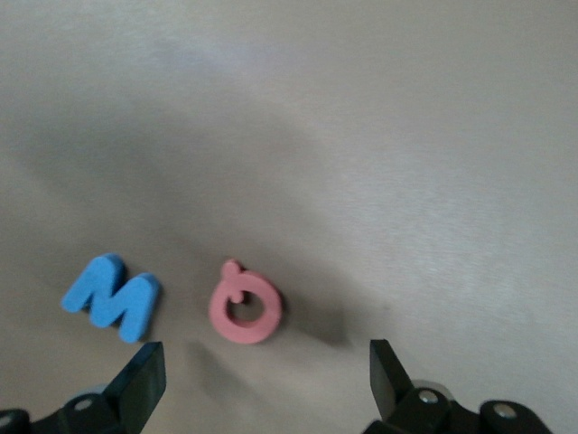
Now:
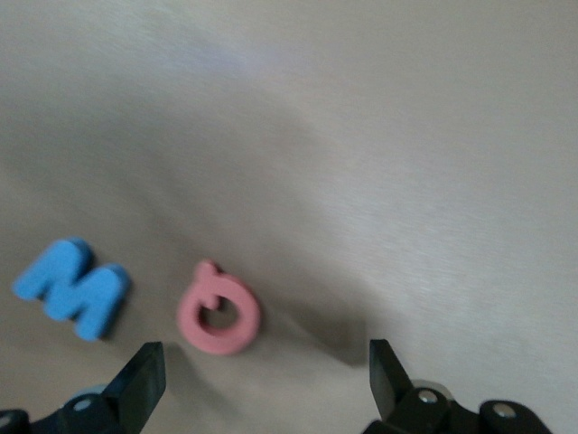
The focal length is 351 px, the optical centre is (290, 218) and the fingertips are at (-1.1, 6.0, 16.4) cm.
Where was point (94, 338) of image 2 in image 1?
[136, 340]
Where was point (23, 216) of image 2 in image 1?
[63, 239]
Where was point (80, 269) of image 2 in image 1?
[117, 281]
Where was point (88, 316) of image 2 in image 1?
[129, 322]
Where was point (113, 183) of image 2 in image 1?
[140, 200]
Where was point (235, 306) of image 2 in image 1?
[259, 299]
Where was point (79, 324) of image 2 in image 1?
[122, 329]
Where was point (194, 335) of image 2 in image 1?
[224, 328]
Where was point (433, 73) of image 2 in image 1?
[425, 70]
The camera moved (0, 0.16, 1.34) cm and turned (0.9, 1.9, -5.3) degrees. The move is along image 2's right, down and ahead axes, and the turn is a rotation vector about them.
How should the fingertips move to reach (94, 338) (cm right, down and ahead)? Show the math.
In image 1: (136, 340)
Lens distortion: small
Corrected for the turn = (136, 340) rotated by (-0.9, -1.9, 5.3) degrees = (110, 333)
Parallax in x = 110 - 94 = 16 px
Pixels from centre = 110 - 290 = -180 px
Depth = (focal length · move right - pixels from centre · move ahead) / parallax = (351 · 0 - (-180) · 1.34) / 16 = (0 - (-241.2)) / 16 = 241.2 / 16 = 15.1 cm
Right of the camera ≈ -8.6 cm
Down from the camera ≈ 5.2 cm
From the fingertips = (right, down, depth) - fingertips = (-8.6, 5.2, 15.1) - (-1.1, 6.0, 16.4) = (-7.5, -0.8, -1.3) cm
Would closing now pinch that exact spot? no
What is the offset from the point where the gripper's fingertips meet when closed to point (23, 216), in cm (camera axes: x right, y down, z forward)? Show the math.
In image 1: (63, 239)
Lens distortion: small
Corrected for the turn = (63, 239) rotated by (-0.9, -1.9, 5.3) degrees = (45, 223)
Parallax in x = 45 - 23 = 22 px
Pixels from centre = 45 - 290 = -245 px
Depth = (focal length · move right - pixels from centre · move ahead) / parallax = (351 · 0 - (-245) · 1.34) / 22 = (0 - (-328.3)) / 22 = 328.3 / 22 = 14.9 cm
Right of the camera ≈ -11.5 cm
Down from the camera ≈ -0.1 cm
From the fingertips = (right, down, depth) - fingertips = (-11.5, -0.1, 14.9) - (-1.1, 6.0, 16.4) = (-10.4, -6.1, -1.5) cm
Would closing now pinch that exact spot? no
